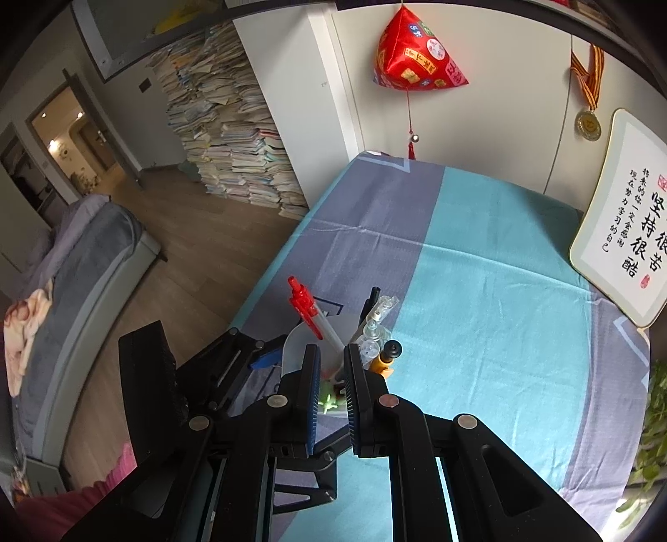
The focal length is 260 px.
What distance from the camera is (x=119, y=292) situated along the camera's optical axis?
1041 mm

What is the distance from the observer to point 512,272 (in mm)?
254

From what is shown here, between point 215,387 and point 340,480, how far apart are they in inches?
5.62

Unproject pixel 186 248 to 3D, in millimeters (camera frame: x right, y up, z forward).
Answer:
(-820, 207, 1276)

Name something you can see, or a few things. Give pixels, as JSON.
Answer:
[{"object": "framed calligraphy board", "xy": [625, 225]}, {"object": "cup", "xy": [300, 341]}, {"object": "medal", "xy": [588, 123]}, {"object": "red hanging pouch", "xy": [417, 54]}]

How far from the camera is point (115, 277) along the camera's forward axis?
987 millimetres

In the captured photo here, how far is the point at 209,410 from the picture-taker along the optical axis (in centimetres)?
15.0

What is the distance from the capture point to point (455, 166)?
0.55 metres

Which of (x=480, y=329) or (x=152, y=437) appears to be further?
(x=480, y=329)

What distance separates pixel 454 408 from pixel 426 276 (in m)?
0.15

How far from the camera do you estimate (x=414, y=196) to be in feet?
1.16

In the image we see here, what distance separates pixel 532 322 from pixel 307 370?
26.1 centimetres

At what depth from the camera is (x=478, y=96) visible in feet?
1.20

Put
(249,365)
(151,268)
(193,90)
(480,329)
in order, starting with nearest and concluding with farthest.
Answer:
(249,365), (480,329), (193,90), (151,268)

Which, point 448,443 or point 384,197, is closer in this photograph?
point 448,443

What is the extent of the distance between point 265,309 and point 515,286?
0.30m

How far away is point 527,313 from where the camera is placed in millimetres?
225

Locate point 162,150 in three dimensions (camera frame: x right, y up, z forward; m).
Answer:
(-1.744, 1.388, 1.967)
